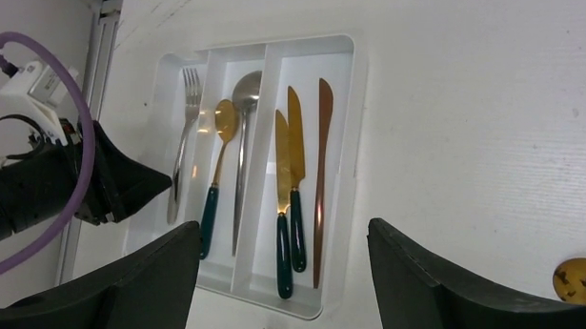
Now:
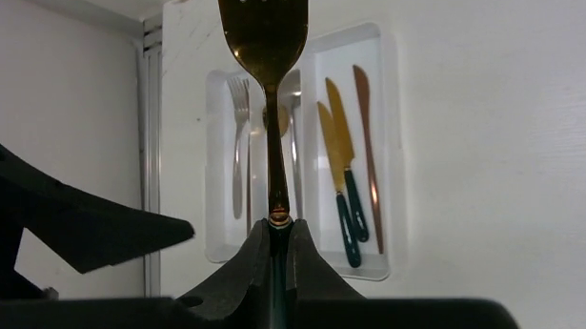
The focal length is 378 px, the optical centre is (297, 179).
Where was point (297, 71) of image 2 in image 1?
[259, 72]
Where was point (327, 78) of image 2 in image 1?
[290, 87]
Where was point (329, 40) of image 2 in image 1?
[298, 46]
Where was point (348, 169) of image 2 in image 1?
[295, 189]
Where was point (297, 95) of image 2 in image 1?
[255, 99]
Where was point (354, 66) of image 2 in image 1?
[321, 79]
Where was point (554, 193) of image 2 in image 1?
[504, 254]
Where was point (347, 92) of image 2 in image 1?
[308, 105]
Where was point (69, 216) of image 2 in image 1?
out of view
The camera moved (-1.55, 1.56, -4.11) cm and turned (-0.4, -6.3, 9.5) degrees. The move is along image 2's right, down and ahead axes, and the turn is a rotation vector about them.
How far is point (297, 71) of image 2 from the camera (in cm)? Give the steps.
Same point in image 1: (259, 72)
Lens distortion: small
Corrected for the turn = (259, 72) rotated by (0.4, 6.3, -9.5) degrees = (283, 74)
Disparity in x = 283 - 297 = -14 px
Pixels from centre = 283 - 297 = -14 px
Depth = (focal length × move right - pixels from centre × move ahead) / disparity = (378 × (-1.55) - (-14) × (-4.11)) / (-14) = (-585.9 - 57.54) / (-14) = -643.44 / (-14) = 46.0 cm
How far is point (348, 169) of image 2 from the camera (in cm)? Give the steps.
Same point in image 1: (295, 189)
Lens distortion: small
Corrected for the turn = (295, 189) rotated by (0.4, 6.3, -9.5) degrees = (338, 183)
Disparity in y = 183 - 169 = 14 px
Pixels from centre = 183 - 179 = 4 px
Depth = (focal length × move down - pixels from centre × move ahead) / disparity = (378 × 1.56 - 4 × (-4.11)) / 14 = (589.68 - (-16.44)) / 14 = 606.12 / 14 = 43.3 cm
